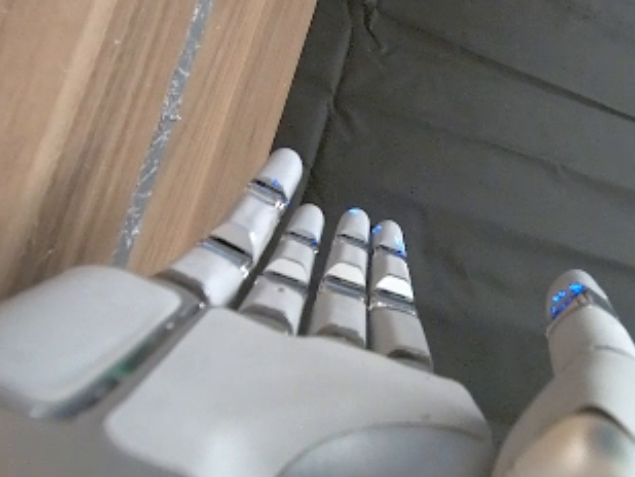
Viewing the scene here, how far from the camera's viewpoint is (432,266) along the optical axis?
0.514 meters

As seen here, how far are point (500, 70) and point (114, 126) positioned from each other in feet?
1.476

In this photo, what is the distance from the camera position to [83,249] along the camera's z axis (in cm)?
23.9

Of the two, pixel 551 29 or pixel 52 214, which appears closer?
pixel 52 214

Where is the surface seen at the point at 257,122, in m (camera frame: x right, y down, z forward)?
(-0.052, -0.102, 0.452)

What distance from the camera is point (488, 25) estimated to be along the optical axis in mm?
527

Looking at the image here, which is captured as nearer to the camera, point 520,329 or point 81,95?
point 81,95

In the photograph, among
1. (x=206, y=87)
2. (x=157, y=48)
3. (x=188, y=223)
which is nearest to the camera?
(x=157, y=48)

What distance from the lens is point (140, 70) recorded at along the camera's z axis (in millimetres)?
236

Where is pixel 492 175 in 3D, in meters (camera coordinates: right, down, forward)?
(0.208, -0.069, 0.515)

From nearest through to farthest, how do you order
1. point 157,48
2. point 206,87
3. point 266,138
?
point 157,48 → point 206,87 → point 266,138

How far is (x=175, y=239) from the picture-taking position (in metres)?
0.345

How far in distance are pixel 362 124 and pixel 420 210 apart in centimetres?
11.4

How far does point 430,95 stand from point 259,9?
239mm

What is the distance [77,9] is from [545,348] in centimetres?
50.8

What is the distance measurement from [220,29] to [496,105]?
1.137ft

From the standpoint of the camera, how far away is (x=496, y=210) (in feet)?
1.680

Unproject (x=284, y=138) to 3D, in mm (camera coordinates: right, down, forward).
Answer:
(-32, -104, 534)

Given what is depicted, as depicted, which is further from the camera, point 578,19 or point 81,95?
point 578,19

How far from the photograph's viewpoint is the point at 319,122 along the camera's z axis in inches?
20.96

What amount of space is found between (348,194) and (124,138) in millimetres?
311

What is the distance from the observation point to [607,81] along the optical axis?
51.2 centimetres

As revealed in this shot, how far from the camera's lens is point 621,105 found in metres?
0.509
